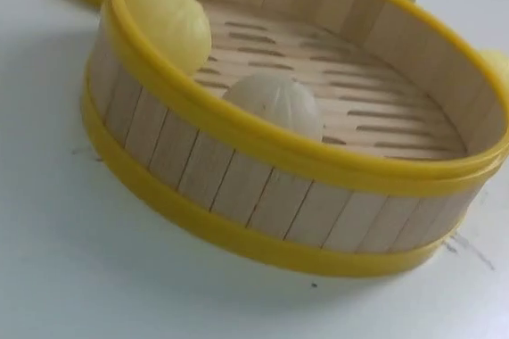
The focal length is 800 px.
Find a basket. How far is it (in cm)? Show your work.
Pixel: (344, 205)
Opposite edges: (98, 34), (480, 187)
Size in pixels = √((480 − 98)² + (187 − 34)²) = 412 px
Physical size ≈ 19.6 cm
Distance = focal length × physical size ÷ size in pixels = 800 × 19.6 ÷ 412 = 38.1 cm
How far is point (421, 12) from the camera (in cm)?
48.6
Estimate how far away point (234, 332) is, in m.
0.34
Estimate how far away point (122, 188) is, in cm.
39.1
